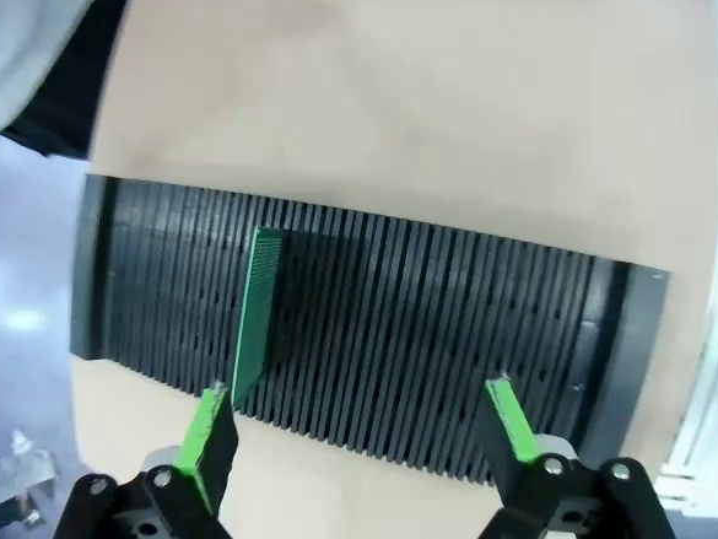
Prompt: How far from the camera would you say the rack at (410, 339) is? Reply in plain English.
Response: It's roughly 31.1 centimeters from the lens.

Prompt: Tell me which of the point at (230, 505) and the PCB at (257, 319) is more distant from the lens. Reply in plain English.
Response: The point at (230, 505).

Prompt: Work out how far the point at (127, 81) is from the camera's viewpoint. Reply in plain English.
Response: About 40.0 centimeters.

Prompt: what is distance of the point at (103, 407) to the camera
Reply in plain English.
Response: Its depth is about 41.8 centimeters.

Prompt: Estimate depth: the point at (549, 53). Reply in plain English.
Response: It's roughly 29.3 centimeters from the lens.

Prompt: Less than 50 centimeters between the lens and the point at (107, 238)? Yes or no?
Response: yes

